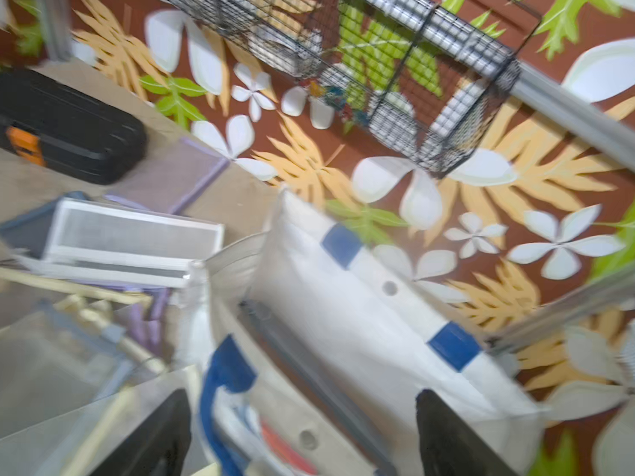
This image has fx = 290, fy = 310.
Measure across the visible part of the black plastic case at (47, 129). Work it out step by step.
Real size ≈ 14.2 cm
Edge pixels: (33, 162), (67, 86)
Apparent size = sqrt((67 - 33)^2 + (162 - 86)^2) = 83 px
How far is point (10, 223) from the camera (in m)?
0.409
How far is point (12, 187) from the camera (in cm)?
44.6
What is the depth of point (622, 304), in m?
0.476
